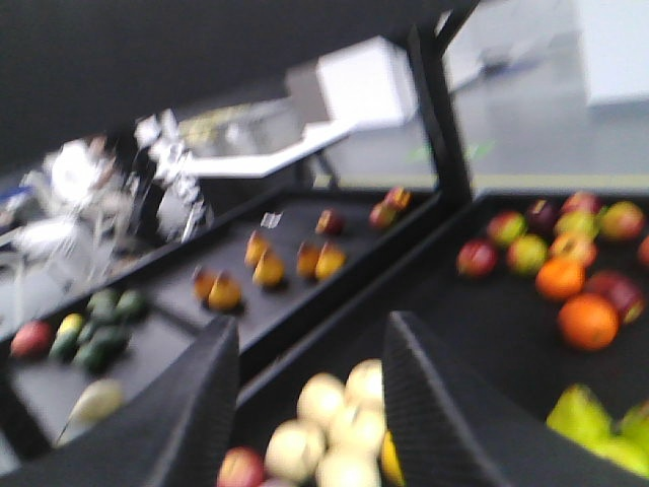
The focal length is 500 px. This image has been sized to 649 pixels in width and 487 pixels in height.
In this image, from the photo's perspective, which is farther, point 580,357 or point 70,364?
point 70,364

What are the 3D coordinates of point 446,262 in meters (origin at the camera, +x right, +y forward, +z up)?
(0.303, 1.149, -0.092)

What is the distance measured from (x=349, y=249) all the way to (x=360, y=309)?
35.2cm

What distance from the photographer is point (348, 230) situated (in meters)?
1.477

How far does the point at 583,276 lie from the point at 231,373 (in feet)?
3.069

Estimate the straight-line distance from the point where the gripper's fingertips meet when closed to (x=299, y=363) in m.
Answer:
0.772

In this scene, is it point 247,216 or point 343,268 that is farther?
point 247,216

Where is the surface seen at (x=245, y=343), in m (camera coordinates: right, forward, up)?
(-0.126, 0.932, -0.225)

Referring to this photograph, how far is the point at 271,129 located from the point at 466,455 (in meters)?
2.405

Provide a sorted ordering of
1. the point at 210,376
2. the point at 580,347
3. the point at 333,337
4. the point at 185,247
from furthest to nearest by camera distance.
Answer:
the point at 185,247
the point at 333,337
the point at 580,347
the point at 210,376

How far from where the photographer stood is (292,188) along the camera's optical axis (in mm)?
1836

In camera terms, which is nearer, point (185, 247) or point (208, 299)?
point (208, 299)

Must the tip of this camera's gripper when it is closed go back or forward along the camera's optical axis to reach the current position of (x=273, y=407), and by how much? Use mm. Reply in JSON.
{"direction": "forward", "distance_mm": 709}

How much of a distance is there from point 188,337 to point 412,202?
0.726 m

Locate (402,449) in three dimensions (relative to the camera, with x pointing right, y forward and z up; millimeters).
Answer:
(18, 105, -47)

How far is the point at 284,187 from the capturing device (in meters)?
1.843

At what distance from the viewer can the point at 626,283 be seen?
31.83 inches

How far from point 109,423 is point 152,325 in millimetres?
1278

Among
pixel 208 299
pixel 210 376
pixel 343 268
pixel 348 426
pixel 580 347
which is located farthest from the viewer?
pixel 208 299

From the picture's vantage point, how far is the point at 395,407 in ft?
0.360

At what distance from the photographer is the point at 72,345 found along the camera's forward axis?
1.207m

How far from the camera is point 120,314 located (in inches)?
51.78

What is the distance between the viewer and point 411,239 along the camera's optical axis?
125.0 centimetres

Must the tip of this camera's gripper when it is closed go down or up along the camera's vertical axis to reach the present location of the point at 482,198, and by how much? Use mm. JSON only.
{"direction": "up", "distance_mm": 89}

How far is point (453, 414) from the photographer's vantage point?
78mm

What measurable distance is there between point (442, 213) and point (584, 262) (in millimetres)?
433

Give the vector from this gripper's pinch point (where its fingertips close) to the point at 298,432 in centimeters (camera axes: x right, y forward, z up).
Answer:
(-2.2, 57.4, -25.9)
